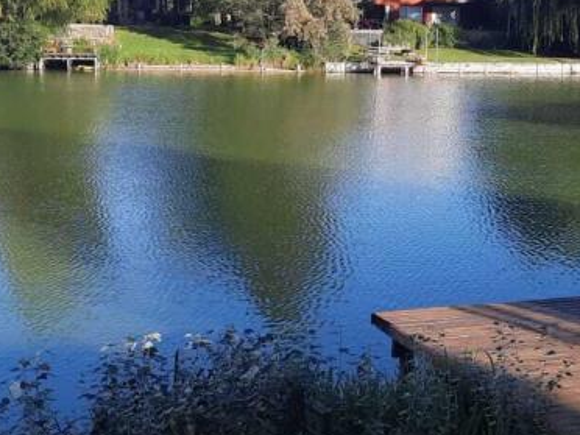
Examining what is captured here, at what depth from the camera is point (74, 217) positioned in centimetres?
1830

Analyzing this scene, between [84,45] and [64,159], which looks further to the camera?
[84,45]

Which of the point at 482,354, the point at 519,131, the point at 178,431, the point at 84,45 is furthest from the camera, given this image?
the point at 84,45

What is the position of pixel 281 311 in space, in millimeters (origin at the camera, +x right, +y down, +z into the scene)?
(-99, 1166, 12736)

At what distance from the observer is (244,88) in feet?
150

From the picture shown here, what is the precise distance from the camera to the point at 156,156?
25340 millimetres

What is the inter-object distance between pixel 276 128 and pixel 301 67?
85.9 feet

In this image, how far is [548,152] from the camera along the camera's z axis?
27651mm

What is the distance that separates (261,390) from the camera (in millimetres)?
6458

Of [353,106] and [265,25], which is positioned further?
[265,25]

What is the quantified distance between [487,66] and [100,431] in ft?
184

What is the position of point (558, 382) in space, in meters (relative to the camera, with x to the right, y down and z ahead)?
(2.14, 1.31, 7.99)

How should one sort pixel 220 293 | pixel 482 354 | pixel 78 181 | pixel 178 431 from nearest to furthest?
pixel 178 431, pixel 482 354, pixel 220 293, pixel 78 181

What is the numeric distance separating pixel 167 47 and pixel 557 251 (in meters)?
44.3

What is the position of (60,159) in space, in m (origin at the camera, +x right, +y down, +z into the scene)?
(-5.47, -1.38, 24.63)

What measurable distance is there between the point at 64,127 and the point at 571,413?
83.1ft

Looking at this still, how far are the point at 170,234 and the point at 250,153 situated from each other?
30.6ft

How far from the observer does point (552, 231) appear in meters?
17.5

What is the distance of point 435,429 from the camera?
669 centimetres

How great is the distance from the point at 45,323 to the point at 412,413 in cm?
667

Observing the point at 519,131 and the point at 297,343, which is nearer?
the point at 297,343

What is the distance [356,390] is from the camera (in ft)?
22.9

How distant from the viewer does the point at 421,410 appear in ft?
22.2
